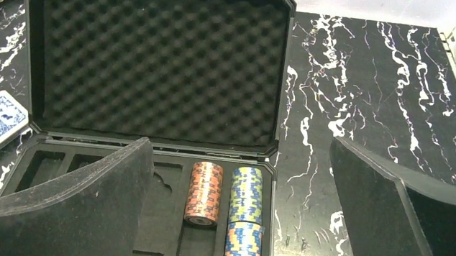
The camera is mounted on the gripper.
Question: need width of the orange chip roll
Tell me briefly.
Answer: Around 3.7 centimetres across.

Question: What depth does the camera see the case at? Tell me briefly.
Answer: Approximately 40.9 centimetres.

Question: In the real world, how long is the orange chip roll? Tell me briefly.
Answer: Somewhere around 7.4 centimetres.

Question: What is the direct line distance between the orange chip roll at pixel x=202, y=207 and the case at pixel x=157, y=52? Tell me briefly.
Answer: Just about 20.3 centimetres.

